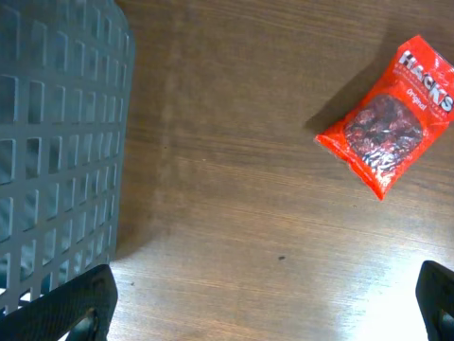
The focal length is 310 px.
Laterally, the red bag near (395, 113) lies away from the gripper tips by 14.5 cm right.
